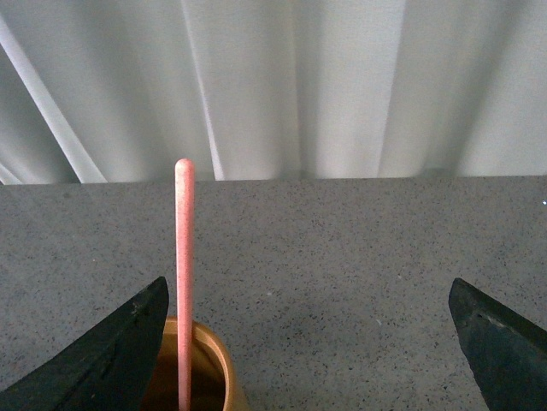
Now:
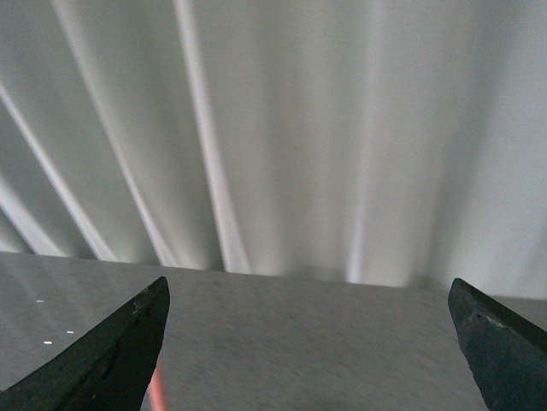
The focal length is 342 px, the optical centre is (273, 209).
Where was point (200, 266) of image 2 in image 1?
[45, 178]
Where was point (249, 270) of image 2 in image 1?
[100, 175]
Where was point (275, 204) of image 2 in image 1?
[105, 85]
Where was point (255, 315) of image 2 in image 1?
[102, 220]
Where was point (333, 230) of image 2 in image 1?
[187, 120]
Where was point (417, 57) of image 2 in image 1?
out of view
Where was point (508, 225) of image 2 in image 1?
[357, 91]
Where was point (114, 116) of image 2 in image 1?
out of view
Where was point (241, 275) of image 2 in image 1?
[93, 183]
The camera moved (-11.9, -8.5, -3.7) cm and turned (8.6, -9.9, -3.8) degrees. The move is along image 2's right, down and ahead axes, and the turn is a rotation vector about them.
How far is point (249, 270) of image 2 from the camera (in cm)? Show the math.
Same point in image 1: (100, 175)
Lens distortion: small
With the camera's turn undone = (100, 175) rotated by (-8.6, 9.9, 3.8) degrees = (170, 218)
Shift in x = 170 − 249 = -79 px
Pixels from centre = 170 − 273 = -103 px
Depth = (focal length × move right − pixels from centre × move ahead) ÷ shift = (342 × (-11.9) − (-103) × (-3.7)) ÷ (-79) = (-4069.8 − 381.1) ÷ (-79) = -4450.9 ÷ (-79) = 56.3 cm
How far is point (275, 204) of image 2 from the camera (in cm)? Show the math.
Same point in image 1: (105, 85)
Lens distortion: small
With the camera's turn undone = (105, 85) rotated by (-8.6, 9.9, 3.8) degrees = (184, 139)
Shift in x = 184 − 275 = -91 px
Pixels from centre = 184 − 273 = -89 px
Depth = (focal length × move right − pixels from centre × move ahead) ÷ shift = (342 × (-11.9) − (-89) × (-3.7)) ÷ (-91) = (-4069.8 − 329.3) ÷ (-91) = -4399.1 ÷ (-91) = 48.3 cm
